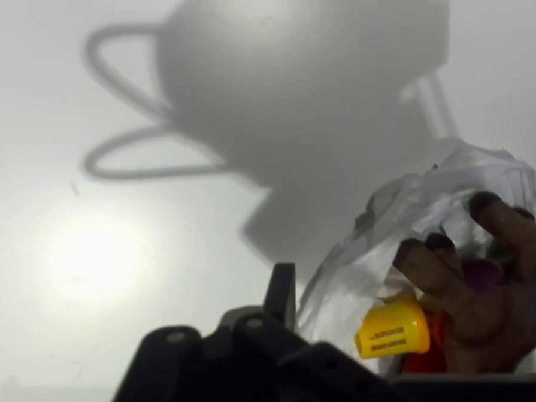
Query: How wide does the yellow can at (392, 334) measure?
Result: Probably around 5.2 centimeters.
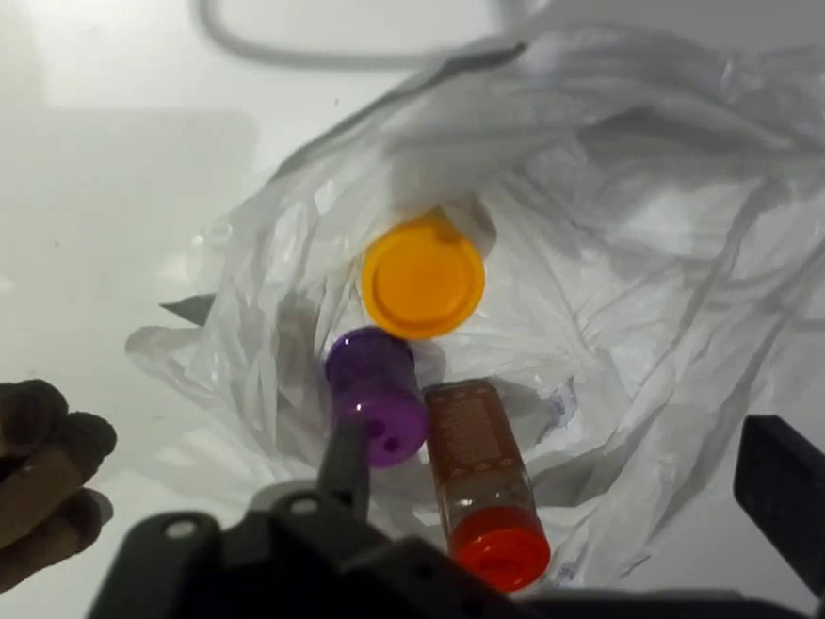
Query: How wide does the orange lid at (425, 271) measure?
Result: Probably around 5.0 centimeters.
